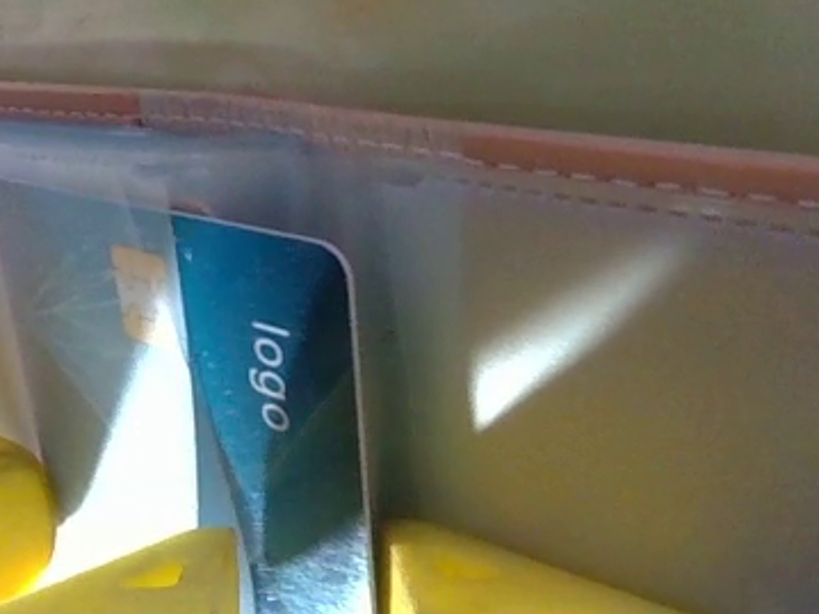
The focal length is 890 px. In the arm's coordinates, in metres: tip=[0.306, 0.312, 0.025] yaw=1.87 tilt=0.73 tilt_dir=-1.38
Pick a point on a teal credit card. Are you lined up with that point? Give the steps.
Teal credit card: pixel (274, 354)
Going straight down, the gripper lands at: (308, 566)
Error right in the picture ≈ -0.002 m
Error up in the picture ≈ 0.026 m
Picture right, in the arm's axes = (cos(yaw), sin(yaw)) = (cos(1.87), sin(1.87)) = (-0.295, 0.956)
Picture up, in the arm's axes = (-sin(yaw), cos(yaw)) = (-0.956, -0.295)
Move = error right · picture right + error up · picture up = -0.002 · (-0.295, 0.956) + 0.026 · (-0.956, -0.295) = (-0.024, -0.010) m
Goal = tip + move = (0.306, 0.312) + (-0.024, -0.010) = (0.282, 0.302) m
Length of the move = √((-0.024)² + (-0.010)²) = 0.026 m
Lined up (within 0.02 m)? 0.026 ≥ 0.02, so no
